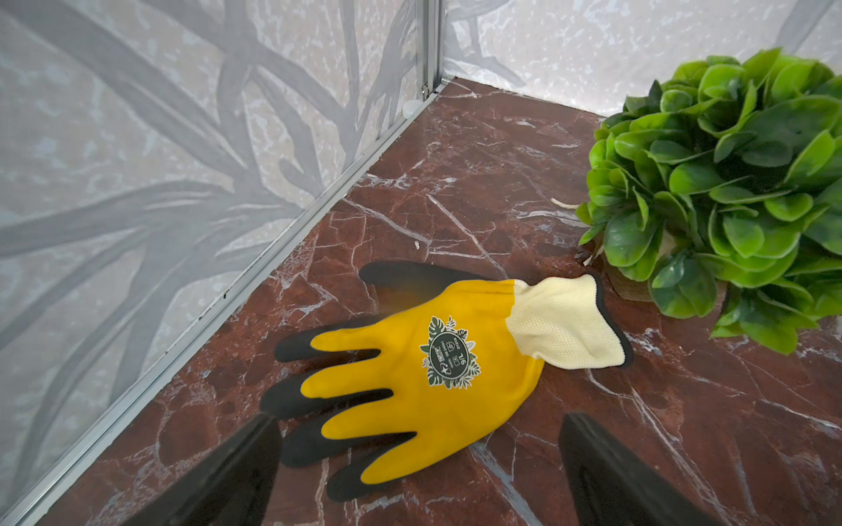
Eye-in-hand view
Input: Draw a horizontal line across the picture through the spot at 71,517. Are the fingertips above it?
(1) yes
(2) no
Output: 1
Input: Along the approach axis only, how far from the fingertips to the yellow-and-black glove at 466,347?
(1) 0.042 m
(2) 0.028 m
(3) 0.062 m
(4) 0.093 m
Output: 4
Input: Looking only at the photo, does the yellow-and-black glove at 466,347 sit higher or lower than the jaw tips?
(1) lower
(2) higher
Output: 2
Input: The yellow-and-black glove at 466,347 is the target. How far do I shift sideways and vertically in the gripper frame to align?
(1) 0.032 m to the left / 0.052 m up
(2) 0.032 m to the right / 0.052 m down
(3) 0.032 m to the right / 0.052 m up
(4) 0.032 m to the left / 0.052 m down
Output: 2
